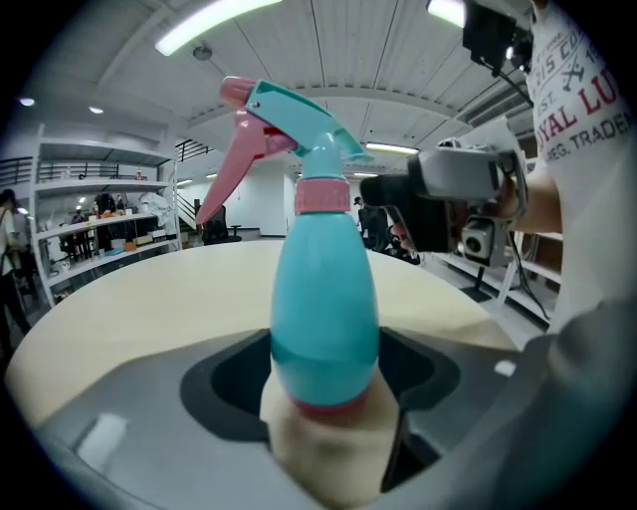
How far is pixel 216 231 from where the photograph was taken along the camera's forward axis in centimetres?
231.7

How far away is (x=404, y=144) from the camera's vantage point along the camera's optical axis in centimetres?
318.7

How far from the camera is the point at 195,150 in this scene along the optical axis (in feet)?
12.042

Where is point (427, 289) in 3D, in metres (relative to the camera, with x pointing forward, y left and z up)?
(0.288, -0.235, -0.075)

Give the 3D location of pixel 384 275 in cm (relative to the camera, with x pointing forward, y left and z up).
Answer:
(36.8, -16.3, -5.1)

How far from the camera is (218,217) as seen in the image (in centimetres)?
230.0

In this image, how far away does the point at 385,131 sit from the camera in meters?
2.765

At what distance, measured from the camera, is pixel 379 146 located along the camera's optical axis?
9.289 feet

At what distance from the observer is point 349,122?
254.9cm

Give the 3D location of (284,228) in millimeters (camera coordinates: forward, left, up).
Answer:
(5817, 1473, 1075)

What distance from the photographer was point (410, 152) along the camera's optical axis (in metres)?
2.860

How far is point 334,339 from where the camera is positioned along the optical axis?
0.059 metres
